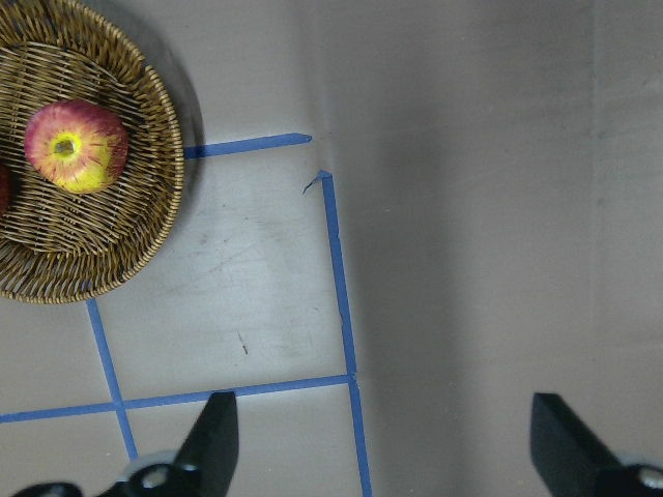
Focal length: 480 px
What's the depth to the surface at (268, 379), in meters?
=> 0.470m.
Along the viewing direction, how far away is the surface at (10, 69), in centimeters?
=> 38.9cm.
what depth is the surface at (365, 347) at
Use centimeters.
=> 46.4cm.
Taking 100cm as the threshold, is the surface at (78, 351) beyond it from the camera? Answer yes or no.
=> No.
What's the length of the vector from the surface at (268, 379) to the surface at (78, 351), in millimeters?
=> 184mm.
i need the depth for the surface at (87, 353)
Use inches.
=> 18.1in.
